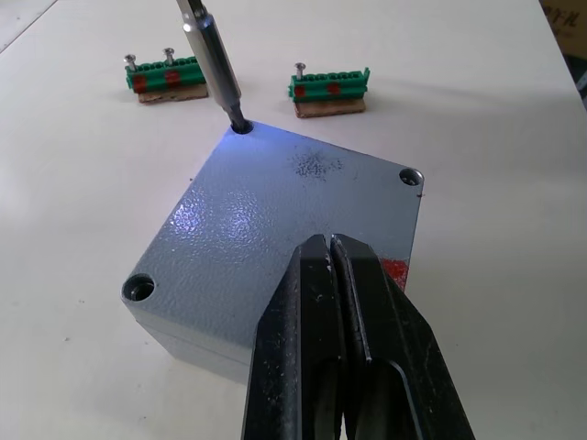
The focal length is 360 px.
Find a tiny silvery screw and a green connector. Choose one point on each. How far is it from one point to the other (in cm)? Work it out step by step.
Tiny silvery screw: pixel (168, 50), depth: about 20.8 cm
Green connector: pixel (345, 84), depth: about 21.6 cm
Offset across the image: about 10.5 cm
Depth offset = 21.6 - 20.8 = 0.8 cm
Distance = sqrt(offset across the image^2 + depth offset^2) = sqrt(10.5^2 + 0.8^2) = 10.5 cm
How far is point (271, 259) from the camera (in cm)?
10.4
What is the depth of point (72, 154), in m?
0.194
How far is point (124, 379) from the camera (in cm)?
13.5
